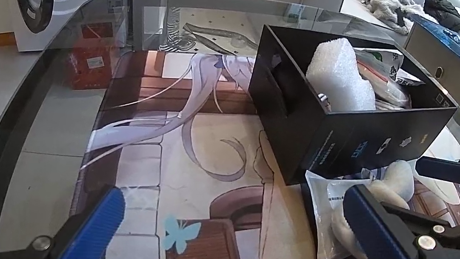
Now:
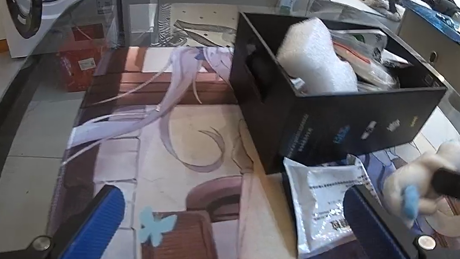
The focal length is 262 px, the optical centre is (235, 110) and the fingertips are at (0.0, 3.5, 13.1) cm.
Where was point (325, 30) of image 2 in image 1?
[351, 50]
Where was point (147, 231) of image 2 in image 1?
[171, 238]
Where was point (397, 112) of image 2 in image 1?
[410, 130]
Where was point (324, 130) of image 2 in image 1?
[344, 145]
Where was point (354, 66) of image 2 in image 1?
[373, 84]
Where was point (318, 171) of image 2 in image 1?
[336, 184]
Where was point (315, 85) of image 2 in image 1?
[340, 103]
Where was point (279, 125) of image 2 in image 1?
[305, 139]
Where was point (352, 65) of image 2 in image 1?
[371, 83]
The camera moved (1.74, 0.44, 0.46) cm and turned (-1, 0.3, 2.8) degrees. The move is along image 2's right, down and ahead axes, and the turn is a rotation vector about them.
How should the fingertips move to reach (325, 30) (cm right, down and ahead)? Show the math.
In image 1: (351, 50)
Lens distortion: too large to triangulate
Estimated depth ≈ 15.6 cm
Right of the camera ≈ 5.8 cm
Down from the camera ≈ -5.2 cm
Offset = (right, down, depth) − fingertips = (5.8, -5.2, 15.6) − (0.0, 3.5, 13.1) = (5.8, -8.7, 2.5) cm
Would the fingertips close on that exact spot? no
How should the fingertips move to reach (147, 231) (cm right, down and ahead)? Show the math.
In image 1: (171, 238)
Lens distortion: too large to triangulate
Estimated depth ≈ 14.2 cm
Right of the camera ≈ -5.4 cm
Down from the camera ≈ 7.4 cm
Offset = (right, down, depth) − fingertips = (-5.4, 7.4, 14.2) − (0.0, 3.5, 13.1) = (-5.4, 3.9, 1.1) cm
Would the fingertips close on that exact spot? no
